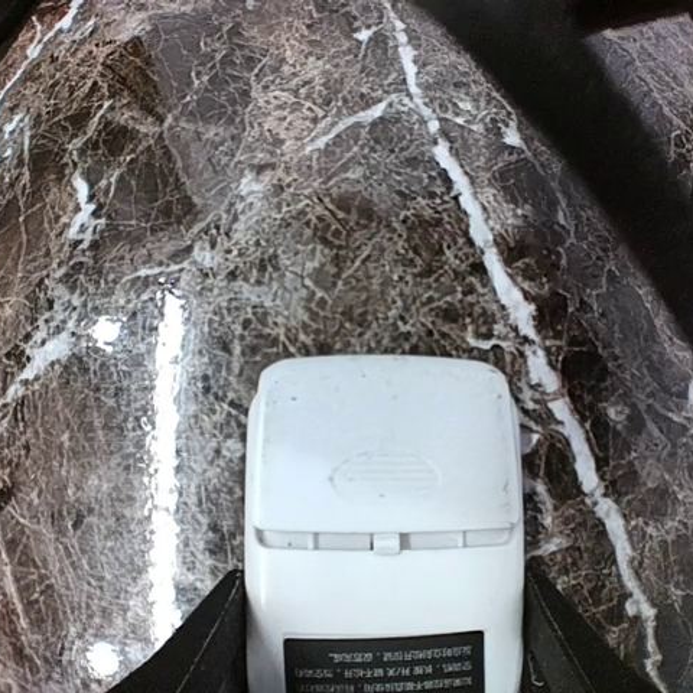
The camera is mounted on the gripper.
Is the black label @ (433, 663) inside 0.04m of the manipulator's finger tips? Yep
